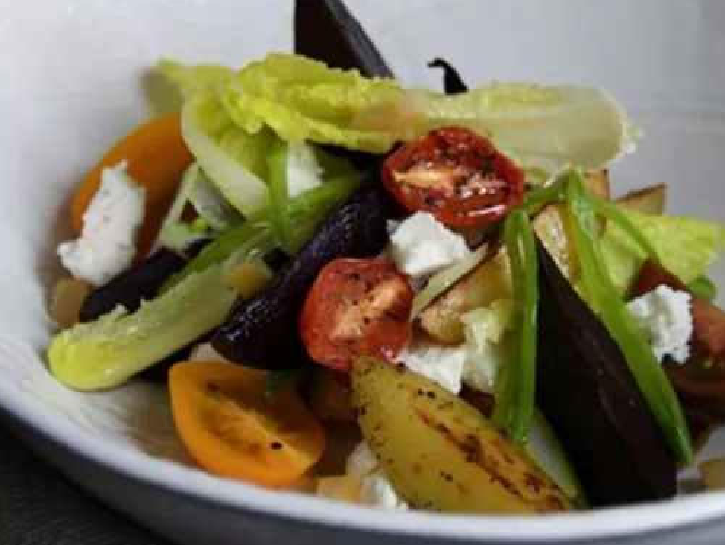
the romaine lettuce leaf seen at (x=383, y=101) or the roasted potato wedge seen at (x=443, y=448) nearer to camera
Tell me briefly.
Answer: The roasted potato wedge, it seems.
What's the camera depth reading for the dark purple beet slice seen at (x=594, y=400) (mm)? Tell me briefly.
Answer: Maybe 405 mm.
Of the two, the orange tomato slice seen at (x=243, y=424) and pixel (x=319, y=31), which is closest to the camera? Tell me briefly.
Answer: The orange tomato slice seen at (x=243, y=424), it seems.
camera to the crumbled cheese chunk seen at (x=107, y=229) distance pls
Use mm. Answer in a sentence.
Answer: It's roughly 461 mm from the lens.
